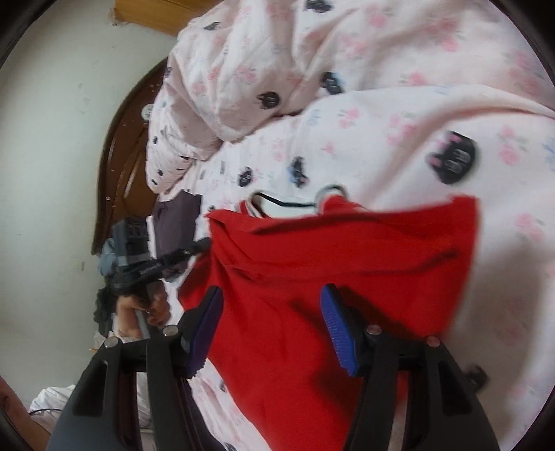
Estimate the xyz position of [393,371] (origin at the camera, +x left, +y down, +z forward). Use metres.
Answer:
(-0.039, 0.045, 0.050)

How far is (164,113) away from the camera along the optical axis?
1.788 feet

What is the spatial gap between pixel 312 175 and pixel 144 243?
0.290 metres

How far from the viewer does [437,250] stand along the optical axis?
0.287ft

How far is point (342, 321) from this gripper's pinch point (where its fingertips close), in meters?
0.053

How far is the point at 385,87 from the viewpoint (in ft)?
0.362

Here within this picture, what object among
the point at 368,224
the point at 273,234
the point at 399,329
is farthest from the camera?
the point at 273,234

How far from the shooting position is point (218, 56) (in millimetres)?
219

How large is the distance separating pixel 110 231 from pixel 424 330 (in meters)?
1.709

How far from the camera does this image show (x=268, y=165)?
25.7 centimetres

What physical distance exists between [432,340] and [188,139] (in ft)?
1.678

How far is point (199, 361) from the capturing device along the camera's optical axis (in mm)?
72

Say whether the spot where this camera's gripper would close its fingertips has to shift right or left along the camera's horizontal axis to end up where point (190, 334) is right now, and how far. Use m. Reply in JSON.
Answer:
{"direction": "left", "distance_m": 0.034}

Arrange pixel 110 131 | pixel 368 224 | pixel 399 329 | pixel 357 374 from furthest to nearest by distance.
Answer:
pixel 110 131, pixel 368 224, pixel 399 329, pixel 357 374

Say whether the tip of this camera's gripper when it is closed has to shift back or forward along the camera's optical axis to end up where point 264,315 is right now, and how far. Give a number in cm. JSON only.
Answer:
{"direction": "forward", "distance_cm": 6.3}

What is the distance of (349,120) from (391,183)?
0.065m

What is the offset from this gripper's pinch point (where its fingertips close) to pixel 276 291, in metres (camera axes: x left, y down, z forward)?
(-0.002, 0.016, 0.059)

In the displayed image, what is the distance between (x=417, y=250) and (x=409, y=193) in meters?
0.036

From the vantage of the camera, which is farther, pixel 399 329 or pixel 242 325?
pixel 242 325

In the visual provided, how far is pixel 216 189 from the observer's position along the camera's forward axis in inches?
17.71

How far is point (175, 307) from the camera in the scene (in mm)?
443

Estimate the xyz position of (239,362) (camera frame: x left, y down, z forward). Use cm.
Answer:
(3.4, 13.2, 18.8)

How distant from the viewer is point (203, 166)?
575 mm

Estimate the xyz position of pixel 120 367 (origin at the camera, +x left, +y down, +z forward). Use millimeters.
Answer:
(56, 49, 51)

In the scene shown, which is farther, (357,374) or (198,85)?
(198,85)

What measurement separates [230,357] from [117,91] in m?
1.767

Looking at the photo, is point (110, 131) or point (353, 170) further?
point (110, 131)
